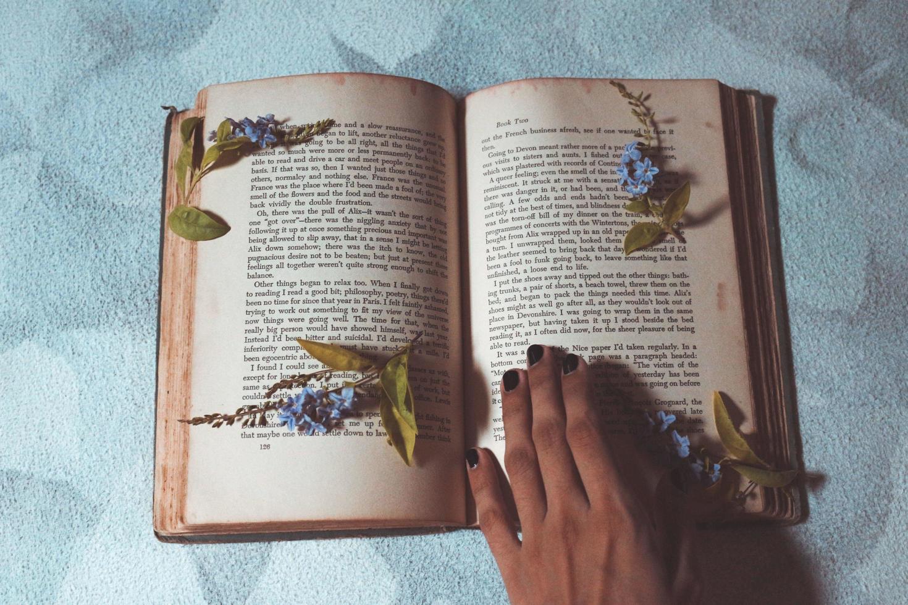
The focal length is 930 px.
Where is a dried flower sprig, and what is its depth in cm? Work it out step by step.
Pixel: (336, 399)
Edges: (180, 421), (412, 392)
Apparent span = √((412 − 180)² + (421 − 392)²) = 234 px
True span ≈ 9.8 cm
Distance = focal length × true span / apparent span = 930 × 9.8 / 234 = 38.9 cm
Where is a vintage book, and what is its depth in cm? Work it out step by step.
Pixel: (459, 278)
Edges: (159, 355), (772, 218)
Apparent span = √((772 − 159)² + (355 − 218)²) = 628 px
True span ≈ 27.7 cm
Distance = focal length × true span / apparent span = 930 × 27.7 / 628 = 41.0 cm
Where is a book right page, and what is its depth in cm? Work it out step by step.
Pixel: (584, 259)
Edges: (540, 81), (751, 506)
Apparent span = √((751 − 540)² + (506 − 81)²) = 474 px
True span ≈ 21.1 cm
Distance = focal length × true span / apparent span = 930 × 21.1 / 474 = 41.4 cm
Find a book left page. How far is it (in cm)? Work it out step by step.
Pixel: (336, 287)
Edges: (314, 520), (347, 73)
Apparent span = √((347 − 314)² + (520 − 73)²) = 448 px
True span ≈ 19.5 cm
Distance = focal length × true span / apparent span = 930 × 19.5 / 448 = 40.5 cm
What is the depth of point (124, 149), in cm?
45.4
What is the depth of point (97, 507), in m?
0.422
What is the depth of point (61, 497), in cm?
42.3
